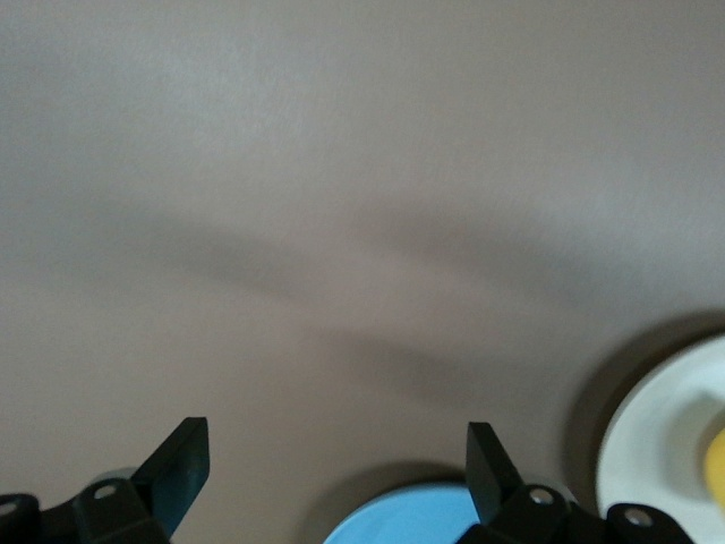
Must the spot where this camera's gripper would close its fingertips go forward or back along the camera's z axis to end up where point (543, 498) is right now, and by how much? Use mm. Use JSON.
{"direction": "back", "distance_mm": 61}

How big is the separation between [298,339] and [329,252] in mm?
64

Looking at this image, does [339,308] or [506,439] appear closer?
[339,308]

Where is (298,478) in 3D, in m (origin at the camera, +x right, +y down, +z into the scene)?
(-0.050, 0.151, 0.327)

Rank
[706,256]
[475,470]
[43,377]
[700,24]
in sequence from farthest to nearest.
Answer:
[43,377]
[706,256]
[700,24]
[475,470]

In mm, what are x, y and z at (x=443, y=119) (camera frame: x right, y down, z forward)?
(46, -94, 262)

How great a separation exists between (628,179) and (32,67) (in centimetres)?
36.7

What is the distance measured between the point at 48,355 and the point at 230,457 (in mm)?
148

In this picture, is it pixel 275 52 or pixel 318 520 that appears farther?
pixel 318 520

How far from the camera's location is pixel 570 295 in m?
0.287

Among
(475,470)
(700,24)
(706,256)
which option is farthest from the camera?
(706,256)

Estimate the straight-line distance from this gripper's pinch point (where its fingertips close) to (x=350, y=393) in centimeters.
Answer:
14.5

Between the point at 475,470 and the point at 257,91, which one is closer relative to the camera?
the point at 475,470

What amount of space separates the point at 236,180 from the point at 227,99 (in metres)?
0.048

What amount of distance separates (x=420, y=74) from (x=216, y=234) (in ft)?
0.524

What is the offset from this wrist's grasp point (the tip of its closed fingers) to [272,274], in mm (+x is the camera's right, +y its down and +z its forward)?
(-51, -64, 124)

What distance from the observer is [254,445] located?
0.320 m

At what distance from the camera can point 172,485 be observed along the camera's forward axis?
122mm

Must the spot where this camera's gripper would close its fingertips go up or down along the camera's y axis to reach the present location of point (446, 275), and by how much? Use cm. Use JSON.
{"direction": "up", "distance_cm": 6.3}

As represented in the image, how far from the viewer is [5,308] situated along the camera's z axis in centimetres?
29.9

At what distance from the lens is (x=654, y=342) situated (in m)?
0.293

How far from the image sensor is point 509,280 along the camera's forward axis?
11.24 inches

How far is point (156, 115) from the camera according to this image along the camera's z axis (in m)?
0.266

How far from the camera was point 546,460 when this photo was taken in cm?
31.8

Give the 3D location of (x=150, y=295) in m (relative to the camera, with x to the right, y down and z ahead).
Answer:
(-0.145, 0.012, 0.294)

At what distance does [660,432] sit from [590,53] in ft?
0.831

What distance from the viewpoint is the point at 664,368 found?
0.928ft
